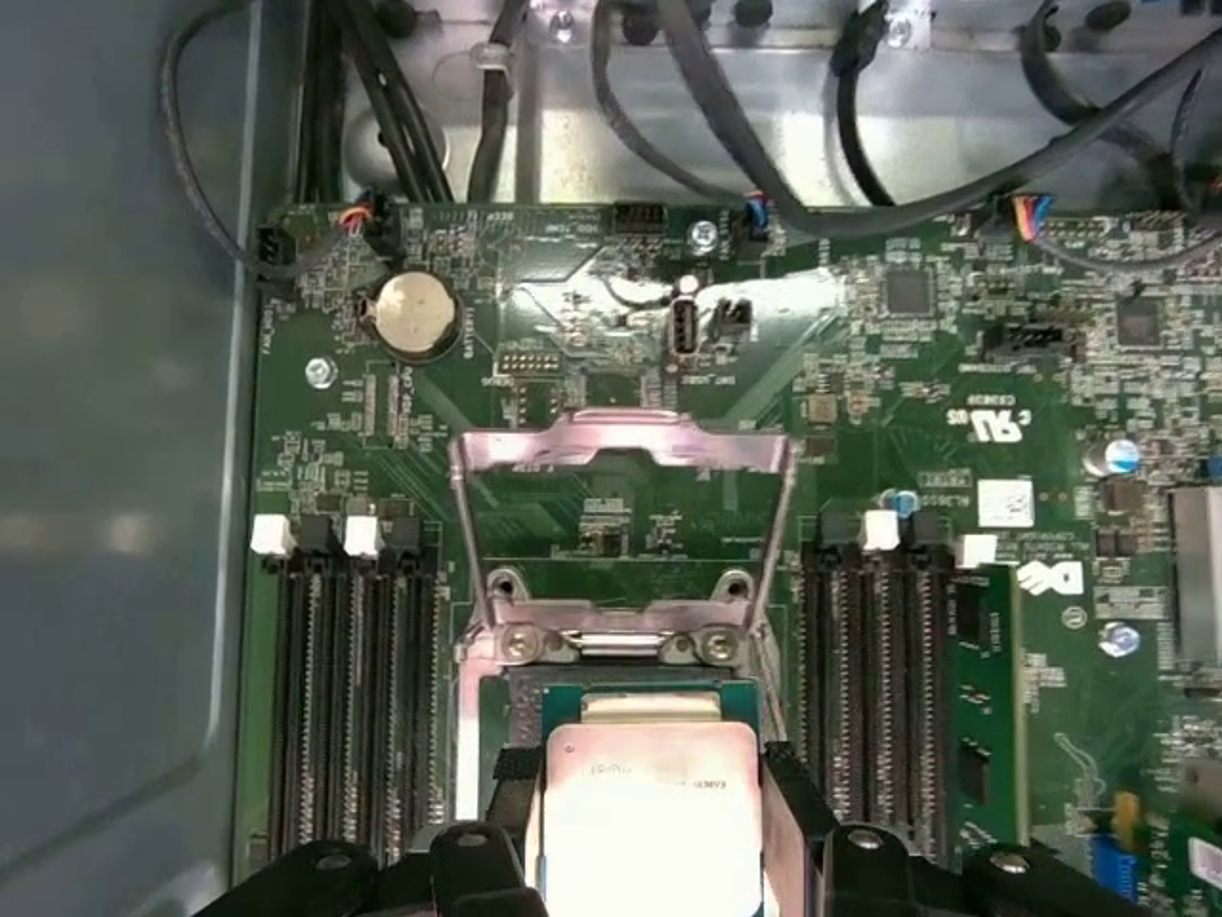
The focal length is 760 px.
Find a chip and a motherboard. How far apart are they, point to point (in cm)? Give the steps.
Chip: pixel (1138, 329), depth ≈ 18.8 cm
Motherboard: pixel (909, 467), depth ≈ 18.5 cm
Difference across the image ≈ 6.9 cm
Depth difference = 18.8 − 18.5 = 0.3 cm
Distance = √(difference across the image² + depth difference²) = √(6.9² + 0.3²) = 6.9 cm
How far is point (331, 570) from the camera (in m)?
0.175
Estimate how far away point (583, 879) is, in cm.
14.6
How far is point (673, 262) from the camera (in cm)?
19.0
